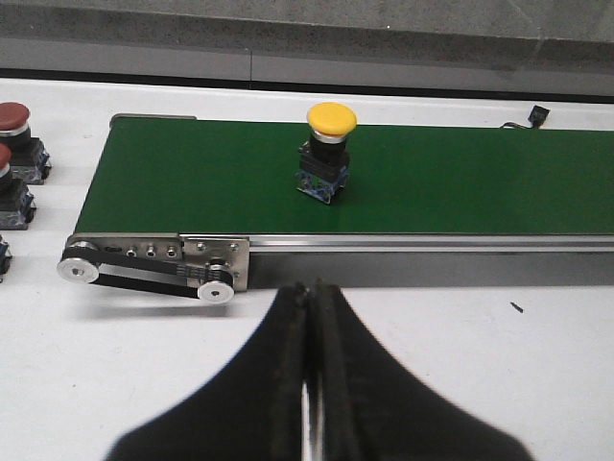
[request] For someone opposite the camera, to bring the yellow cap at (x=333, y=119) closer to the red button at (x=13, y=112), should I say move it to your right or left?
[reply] right
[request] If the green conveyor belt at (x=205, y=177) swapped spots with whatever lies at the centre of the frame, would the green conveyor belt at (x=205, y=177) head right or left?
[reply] right
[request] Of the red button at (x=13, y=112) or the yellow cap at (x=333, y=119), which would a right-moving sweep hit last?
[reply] the yellow cap
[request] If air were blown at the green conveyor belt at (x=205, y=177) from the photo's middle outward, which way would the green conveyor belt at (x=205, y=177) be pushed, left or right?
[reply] left
